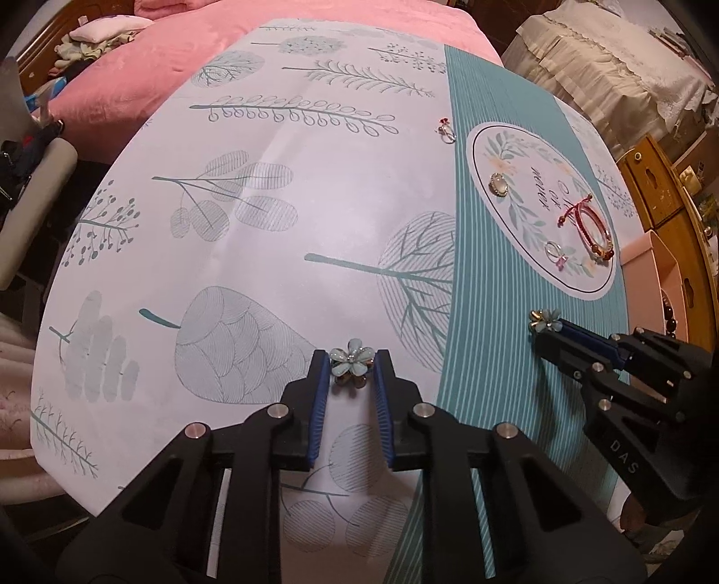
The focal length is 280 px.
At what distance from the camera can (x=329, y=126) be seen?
19.0cm

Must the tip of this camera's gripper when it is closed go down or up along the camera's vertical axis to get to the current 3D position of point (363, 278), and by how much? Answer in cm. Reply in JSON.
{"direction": "up", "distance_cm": 3.7}

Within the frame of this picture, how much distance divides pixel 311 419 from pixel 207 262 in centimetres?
10.8

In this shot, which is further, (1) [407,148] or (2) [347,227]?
(1) [407,148]

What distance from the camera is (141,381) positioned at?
0.112 meters

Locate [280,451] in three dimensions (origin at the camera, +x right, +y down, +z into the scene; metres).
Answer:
(-0.020, 0.047, 0.065)

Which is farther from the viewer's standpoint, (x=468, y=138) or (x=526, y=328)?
(x=468, y=138)

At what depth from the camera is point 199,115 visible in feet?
0.606

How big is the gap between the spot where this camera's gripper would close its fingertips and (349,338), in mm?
9

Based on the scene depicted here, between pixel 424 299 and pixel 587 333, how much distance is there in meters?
0.105

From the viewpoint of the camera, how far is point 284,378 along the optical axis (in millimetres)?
126

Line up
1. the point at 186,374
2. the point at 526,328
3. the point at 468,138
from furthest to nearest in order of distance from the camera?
the point at 468,138, the point at 526,328, the point at 186,374

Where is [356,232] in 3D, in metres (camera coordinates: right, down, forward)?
(0.002, -0.029, 0.159)

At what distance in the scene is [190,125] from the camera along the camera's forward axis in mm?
179

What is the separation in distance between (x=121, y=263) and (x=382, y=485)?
0.202m

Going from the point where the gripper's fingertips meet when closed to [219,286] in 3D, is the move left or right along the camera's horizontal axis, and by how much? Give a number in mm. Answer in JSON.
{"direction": "left", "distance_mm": 72}

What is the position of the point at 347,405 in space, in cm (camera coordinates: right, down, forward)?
(-0.3, 6.0, 12.5)

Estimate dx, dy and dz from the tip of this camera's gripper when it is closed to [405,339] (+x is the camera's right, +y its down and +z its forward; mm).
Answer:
(28, -5, 10)

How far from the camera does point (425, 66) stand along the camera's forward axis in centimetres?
26.0

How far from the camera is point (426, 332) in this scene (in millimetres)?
143

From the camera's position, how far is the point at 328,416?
0.122 metres

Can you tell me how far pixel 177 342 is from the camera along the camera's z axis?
0.123 m

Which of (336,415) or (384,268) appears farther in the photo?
(384,268)

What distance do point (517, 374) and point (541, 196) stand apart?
16.3 cm

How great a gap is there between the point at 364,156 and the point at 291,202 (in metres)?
0.065

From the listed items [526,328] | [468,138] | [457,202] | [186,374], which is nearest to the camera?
[186,374]

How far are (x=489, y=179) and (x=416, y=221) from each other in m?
0.088
